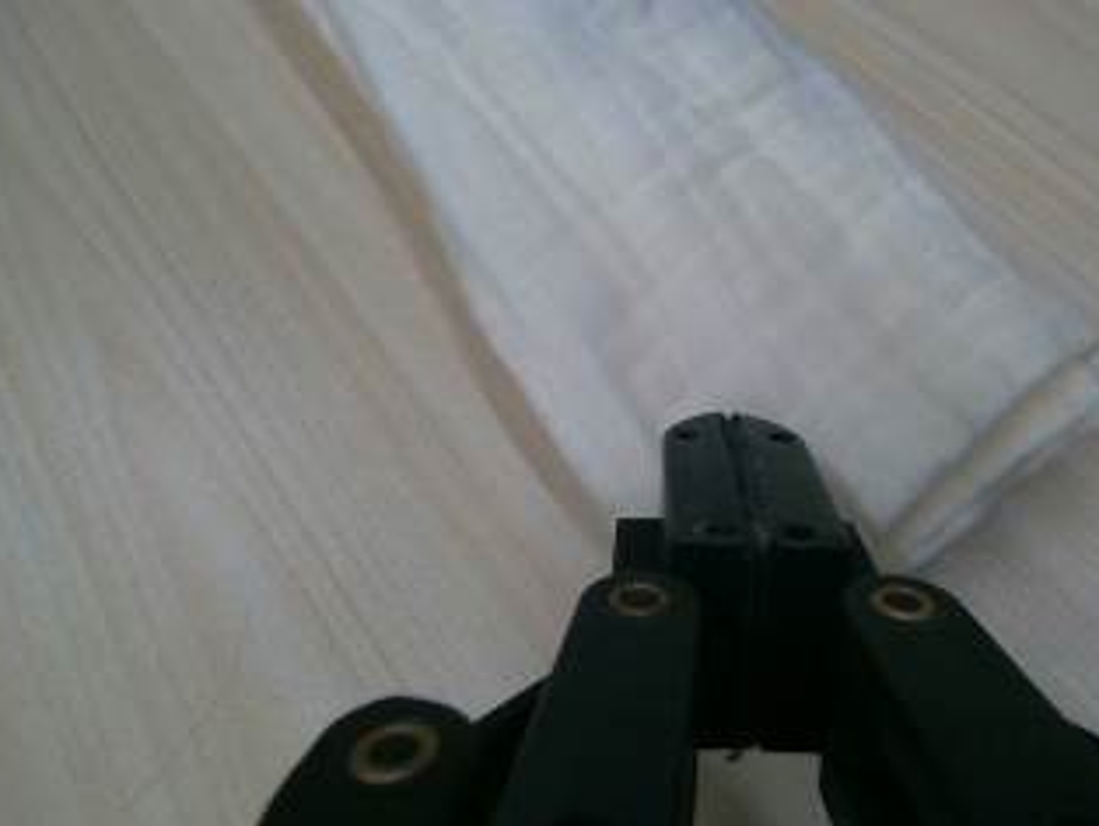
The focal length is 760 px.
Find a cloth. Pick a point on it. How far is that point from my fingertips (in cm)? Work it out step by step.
Where the fingertips would meet: at (710, 464), depth ≈ 11.2 cm
Cloth: at (715, 253), depth ≈ 11.9 cm
Forward = object depth − fingertip depth = 11.9 − 11.2 = 0.7 cm
Right of the fingertips ≈ 0.1 cm
Down from the fingertips ≈ -3.2 cm
Total distance = √(forward² + right² + down²) = √(0.7² + 0.1² + (-3.2)²) = 3.3 cm
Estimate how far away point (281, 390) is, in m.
0.131
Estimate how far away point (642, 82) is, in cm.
14.0
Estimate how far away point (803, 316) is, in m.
0.110
